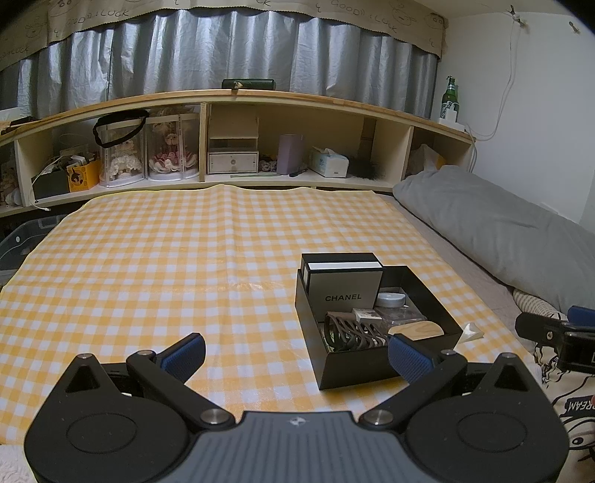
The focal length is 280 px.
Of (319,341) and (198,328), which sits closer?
(319,341)

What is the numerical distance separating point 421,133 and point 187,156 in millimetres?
974

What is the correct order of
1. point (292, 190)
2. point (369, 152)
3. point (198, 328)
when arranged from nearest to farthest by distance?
point (198, 328) → point (292, 190) → point (369, 152)

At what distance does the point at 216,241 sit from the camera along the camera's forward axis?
0.55 metres

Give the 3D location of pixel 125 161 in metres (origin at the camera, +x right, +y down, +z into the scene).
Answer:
(-0.544, -0.350, 0.712)

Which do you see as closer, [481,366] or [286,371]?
[481,366]

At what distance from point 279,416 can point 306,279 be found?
306 millimetres

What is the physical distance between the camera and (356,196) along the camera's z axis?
2.731 ft

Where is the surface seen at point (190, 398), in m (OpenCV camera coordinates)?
(-0.029, 0.035, 0.067)

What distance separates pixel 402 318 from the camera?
38.4 cm

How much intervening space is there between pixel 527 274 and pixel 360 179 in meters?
0.68

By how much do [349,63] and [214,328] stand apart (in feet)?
3.66

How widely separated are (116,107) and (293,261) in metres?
0.66

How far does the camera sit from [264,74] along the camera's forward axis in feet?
2.77

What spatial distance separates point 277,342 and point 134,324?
209 mm

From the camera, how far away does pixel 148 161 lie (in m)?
0.75

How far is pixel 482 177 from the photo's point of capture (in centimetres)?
88.1

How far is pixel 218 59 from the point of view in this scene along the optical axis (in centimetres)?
78.1

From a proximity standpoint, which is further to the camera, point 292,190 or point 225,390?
point 292,190

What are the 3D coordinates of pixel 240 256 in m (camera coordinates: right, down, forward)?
(-0.107, -0.027, 0.521)

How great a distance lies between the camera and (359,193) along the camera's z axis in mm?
853

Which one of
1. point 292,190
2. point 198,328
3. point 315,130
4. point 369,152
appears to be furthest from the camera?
point 369,152

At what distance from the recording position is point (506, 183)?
30.34 inches
